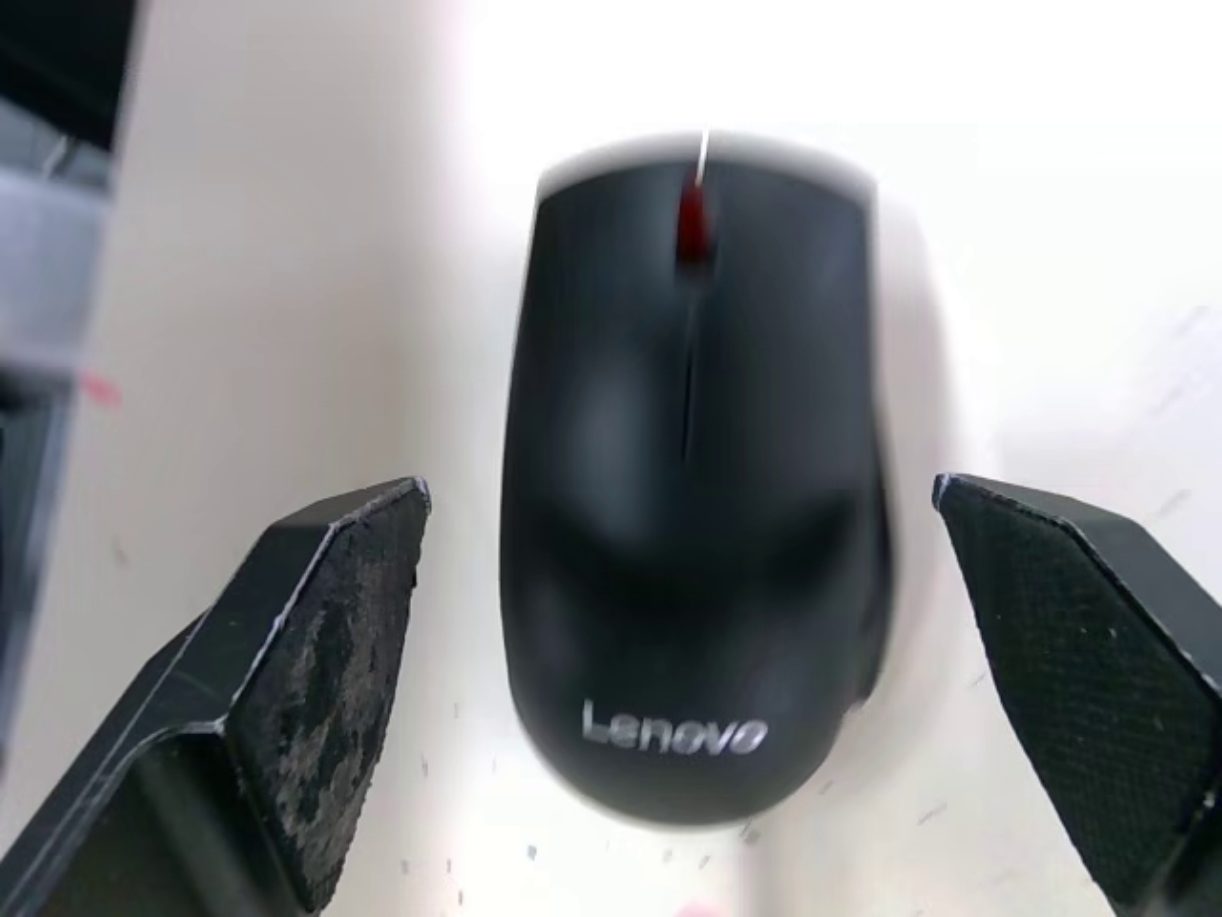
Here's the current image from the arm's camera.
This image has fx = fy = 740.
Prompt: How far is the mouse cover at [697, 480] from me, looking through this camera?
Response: The camera is 10.4 cm from the mouse cover at [697, 480].

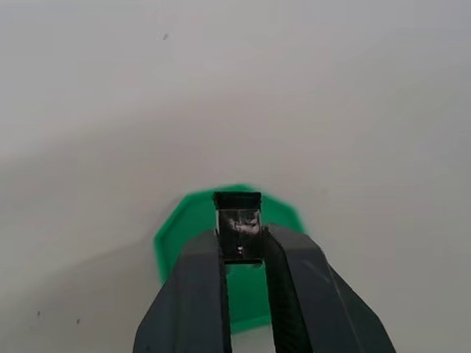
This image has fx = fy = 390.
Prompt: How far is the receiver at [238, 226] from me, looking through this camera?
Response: The camera is 9.9 cm from the receiver at [238, 226].

